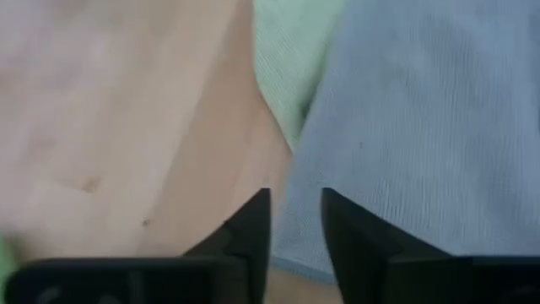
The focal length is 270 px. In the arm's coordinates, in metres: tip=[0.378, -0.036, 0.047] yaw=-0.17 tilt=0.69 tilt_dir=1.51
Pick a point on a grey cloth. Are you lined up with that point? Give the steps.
Grey cloth: at (420, 139)
Going straight down, the gripper lands at: (298, 217)
Offset right in the image: about 0.075 m
Offset up in the image: about 0.043 m
Image right, in the arm's axes = (cos(yaw), sin(yaw)) = (cos(-0.17), sin(-0.17)) = (0.986, -0.169)
Image up, in the arm's axes = (-sin(yaw), cos(yaw)) = (0.169, 0.986)
Move = offset right * image right + offset up * image up = 0.075 * (0.986, -0.169) + 0.043 * (0.169, 0.986) = (0.081, 0.030) m
Target = tip + move = (0.378, -0.036) + (0.081, 0.030) = (0.459, -0.006) m
Length of the move = sqrt(0.081^2 + 0.030^2) = 0.086 m
Lined up (within 0.02 m)? 0.086 >= 0.02, so no
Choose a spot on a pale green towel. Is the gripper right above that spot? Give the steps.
Pale green towel: at (295, 22)
Going straight down, the gripper lands at: (298, 217)
Offset right in the image: about 0.004 m
Offset up in the image: about 0.133 m
Image right, in the arm's axes = (cos(yaw), sin(yaw)) = (cos(-0.17), sin(-0.17)) = (0.986, -0.169)
Image up, in the arm's axes = (-sin(yaw), cos(yaw)) = (0.169, 0.986)
Move = offset right * image right + offset up * image up = 0.004 * (0.986, -0.169) + 0.133 * (0.169, 0.986) = (0.026, 0.130) m
Target = tip + move = (0.378, -0.036) + (0.026, 0.130) = (0.404, 0.094) m
Length of the move = sqrt(0.026^2 + 0.130^2) = 0.133 m
Lined up (within 0.02 m)? 0.133 >= 0.02, so no
